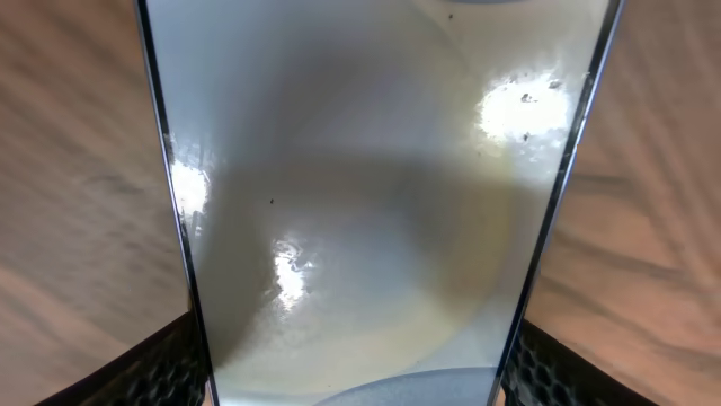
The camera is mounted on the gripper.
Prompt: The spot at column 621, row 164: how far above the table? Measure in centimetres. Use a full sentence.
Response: The spot at column 621, row 164 is 0.0 cm above the table.

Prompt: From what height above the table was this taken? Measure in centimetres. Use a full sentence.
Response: The camera is 7.5 cm above the table.

